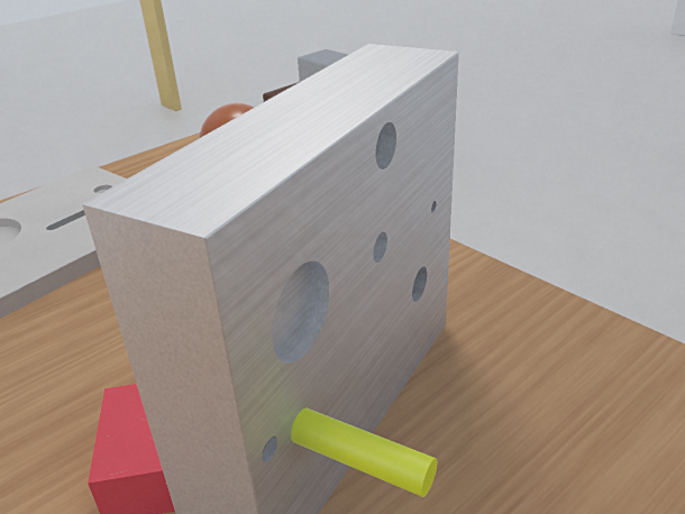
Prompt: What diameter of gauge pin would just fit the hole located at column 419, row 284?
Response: 2cm

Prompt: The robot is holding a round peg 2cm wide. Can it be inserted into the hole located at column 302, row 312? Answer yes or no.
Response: Yes

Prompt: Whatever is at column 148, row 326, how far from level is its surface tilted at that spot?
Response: 90 deg

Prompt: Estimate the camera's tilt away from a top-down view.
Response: 58 deg

